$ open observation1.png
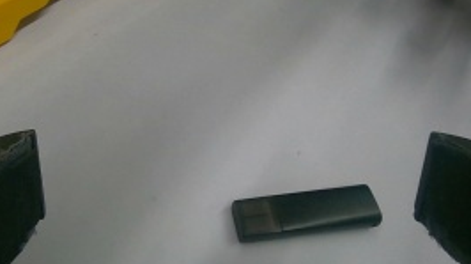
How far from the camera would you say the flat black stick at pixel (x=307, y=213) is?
6.2 in
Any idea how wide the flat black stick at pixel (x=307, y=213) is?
0.6 in
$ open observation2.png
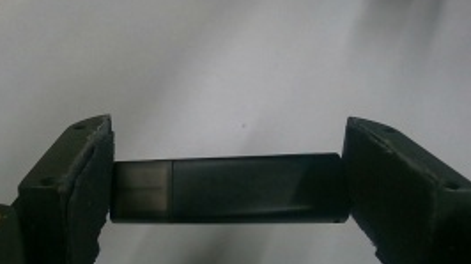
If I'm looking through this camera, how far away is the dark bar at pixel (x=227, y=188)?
3.4 in
